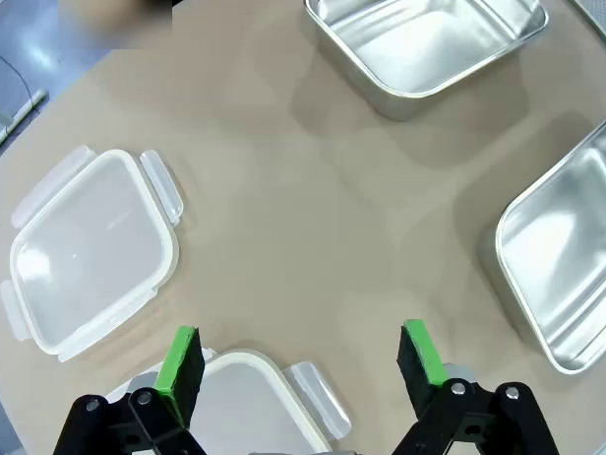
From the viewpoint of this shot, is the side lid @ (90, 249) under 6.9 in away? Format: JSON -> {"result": false}
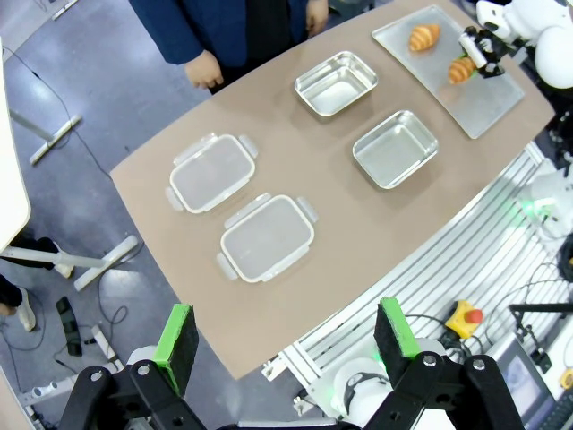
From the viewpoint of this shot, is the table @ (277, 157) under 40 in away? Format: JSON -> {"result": true}
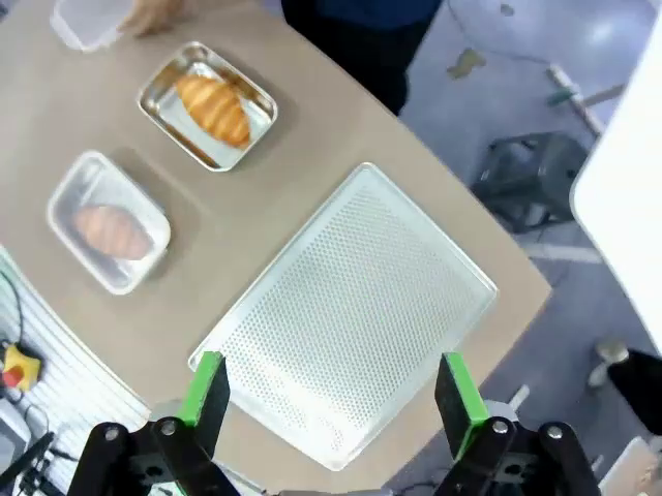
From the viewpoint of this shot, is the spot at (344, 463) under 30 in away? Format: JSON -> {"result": true}
